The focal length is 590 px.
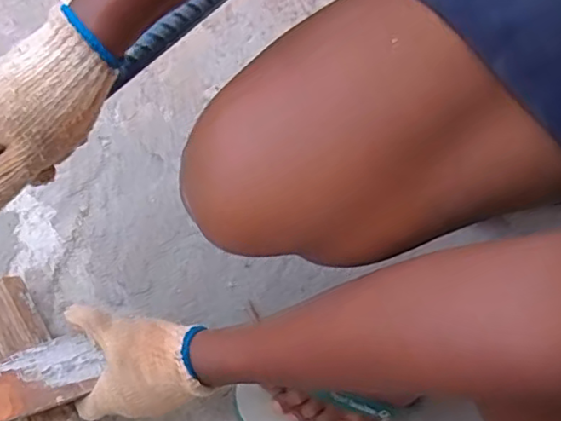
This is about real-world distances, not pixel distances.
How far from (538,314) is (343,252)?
0.128 m

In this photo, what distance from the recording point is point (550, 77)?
0.402 meters

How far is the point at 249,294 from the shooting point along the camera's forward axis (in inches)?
26.04

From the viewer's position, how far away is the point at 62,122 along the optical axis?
1.187 feet

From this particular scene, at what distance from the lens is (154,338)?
1.605ft

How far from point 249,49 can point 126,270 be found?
1.045 feet

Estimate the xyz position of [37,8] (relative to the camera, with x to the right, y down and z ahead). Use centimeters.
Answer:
(-31.5, -26.1, 74.5)

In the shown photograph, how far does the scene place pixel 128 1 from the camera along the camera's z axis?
364 mm

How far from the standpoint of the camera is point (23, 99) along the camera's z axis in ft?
1.143

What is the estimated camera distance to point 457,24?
0.388 m

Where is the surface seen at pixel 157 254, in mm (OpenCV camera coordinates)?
(-141, 50, 653)

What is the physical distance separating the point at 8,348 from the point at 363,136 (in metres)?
0.391

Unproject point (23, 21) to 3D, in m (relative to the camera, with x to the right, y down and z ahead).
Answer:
(-0.331, -0.243, 0.734)

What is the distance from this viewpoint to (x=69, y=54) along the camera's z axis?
1.157 feet

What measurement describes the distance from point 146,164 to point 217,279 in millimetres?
162

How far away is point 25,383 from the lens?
1.592 ft
